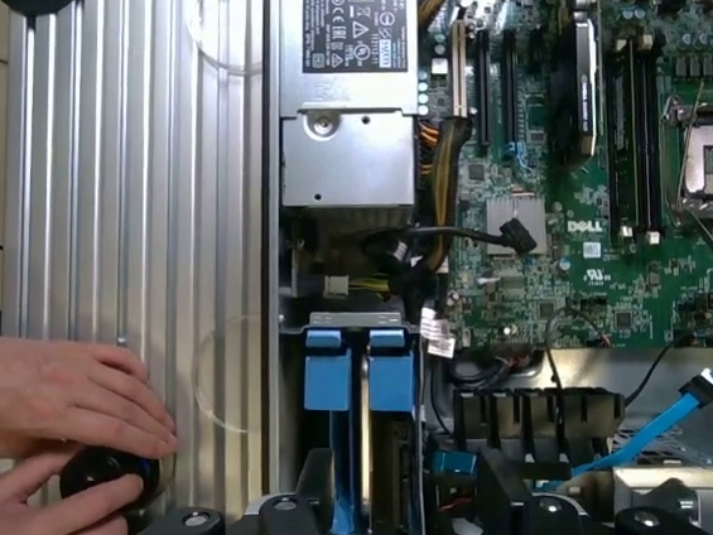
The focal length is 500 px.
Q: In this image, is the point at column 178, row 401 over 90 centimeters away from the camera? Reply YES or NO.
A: NO
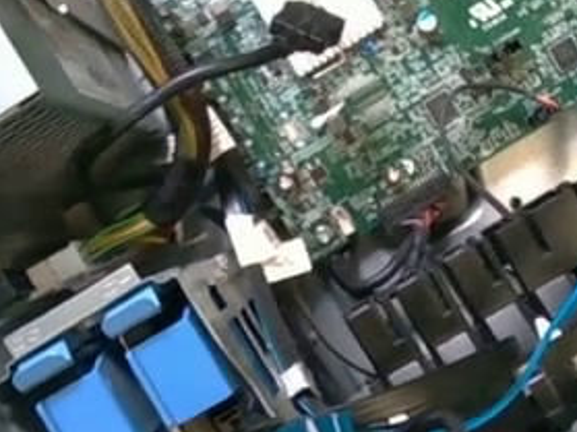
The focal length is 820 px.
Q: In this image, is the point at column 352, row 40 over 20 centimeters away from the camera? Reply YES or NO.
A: YES
